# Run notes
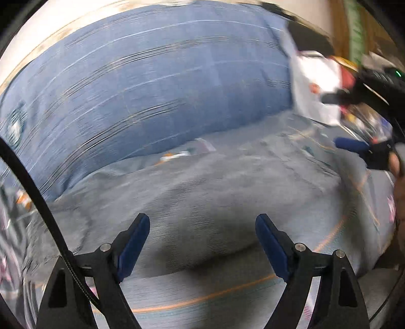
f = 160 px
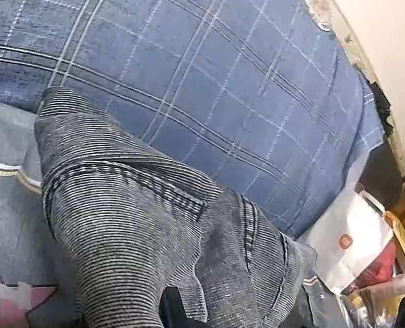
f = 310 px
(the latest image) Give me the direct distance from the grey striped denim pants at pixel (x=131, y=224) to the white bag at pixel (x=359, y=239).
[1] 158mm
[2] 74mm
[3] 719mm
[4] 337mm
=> [3] 719mm
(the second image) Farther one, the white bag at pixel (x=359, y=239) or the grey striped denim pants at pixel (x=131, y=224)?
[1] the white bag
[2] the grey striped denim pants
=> [1] the white bag
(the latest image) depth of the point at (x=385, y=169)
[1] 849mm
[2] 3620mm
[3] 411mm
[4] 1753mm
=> [1] 849mm
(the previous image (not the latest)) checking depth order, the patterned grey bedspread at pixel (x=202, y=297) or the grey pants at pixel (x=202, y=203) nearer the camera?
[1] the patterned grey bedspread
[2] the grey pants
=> [1] the patterned grey bedspread
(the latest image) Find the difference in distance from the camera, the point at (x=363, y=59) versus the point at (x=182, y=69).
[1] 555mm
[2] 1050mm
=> [1] 555mm
